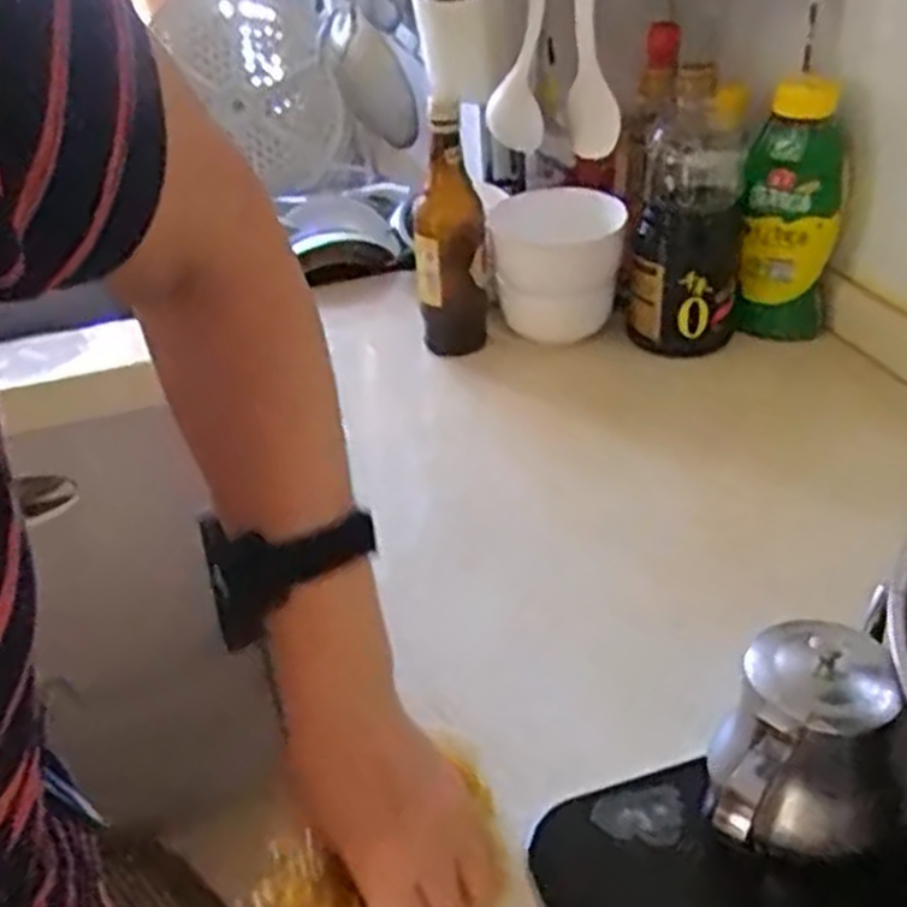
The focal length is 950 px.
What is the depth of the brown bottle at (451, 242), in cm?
91.3
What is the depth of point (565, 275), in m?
0.933
